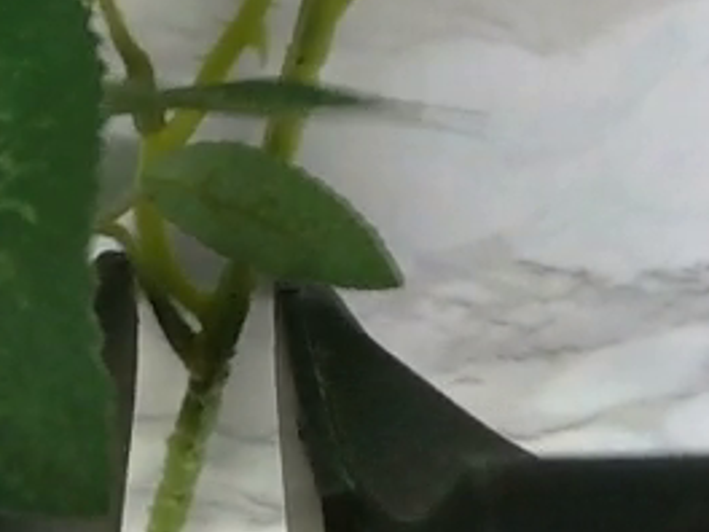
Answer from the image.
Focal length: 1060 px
> Note to self: check how much farther the spot at pixel <602, 356> is from the camera than the spot at pixel <543, 9>. Use meters.
0.028
> What's the depth of the spot at pixel <132, 184> in this frame, in meters?
0.135
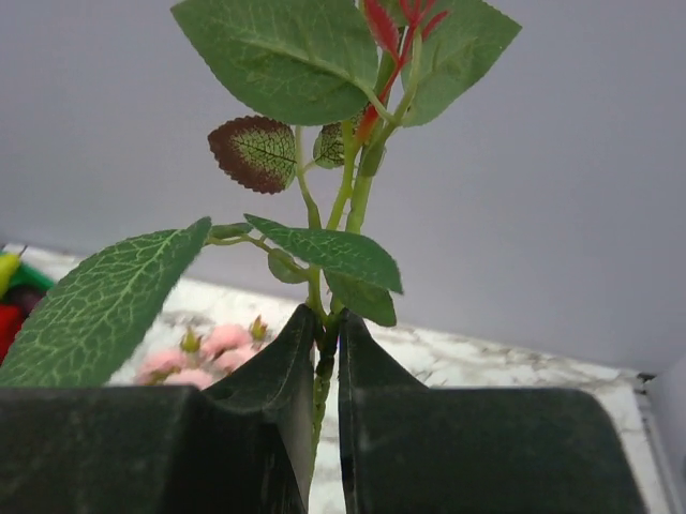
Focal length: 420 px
> Note to self: check how much farther the spot at pixel <20, 134> is from the camera than the spot at pixel <274, 458>. Use meters.
0.505
> What's the depth of the spot at pixel <400, 244> in this frame, in meters?
0.584
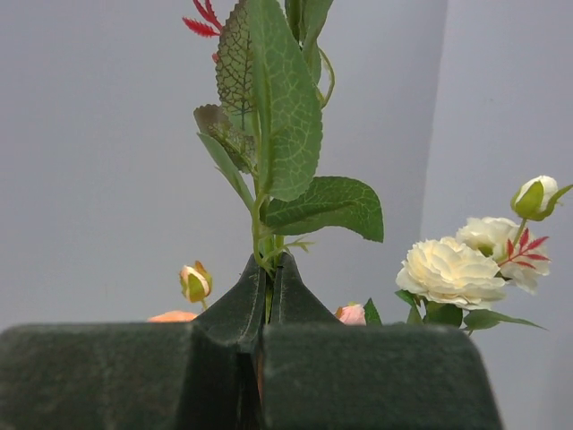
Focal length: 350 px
> Note to self: check how much farther the spot at pixel <462, 50> is from the camera than the spot at pixel <483, 292>. Use meters.
0.297
> What's the depth of the spot at pixel <353, 254> in this frame, in meters?
0.635
